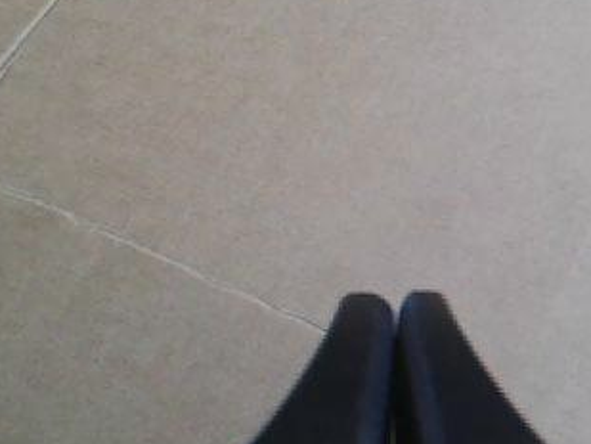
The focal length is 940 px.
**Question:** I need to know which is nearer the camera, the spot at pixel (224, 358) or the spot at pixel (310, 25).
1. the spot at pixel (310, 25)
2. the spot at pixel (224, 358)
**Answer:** 2. the spot at pixel (224, 358)

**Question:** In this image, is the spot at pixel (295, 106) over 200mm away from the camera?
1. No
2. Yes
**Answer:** 2. Yes

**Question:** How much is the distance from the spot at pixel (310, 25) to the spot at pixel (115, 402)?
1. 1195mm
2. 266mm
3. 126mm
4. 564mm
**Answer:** 3. 126mm

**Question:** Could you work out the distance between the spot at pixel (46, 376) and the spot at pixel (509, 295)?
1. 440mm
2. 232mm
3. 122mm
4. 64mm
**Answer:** 3. 122mm

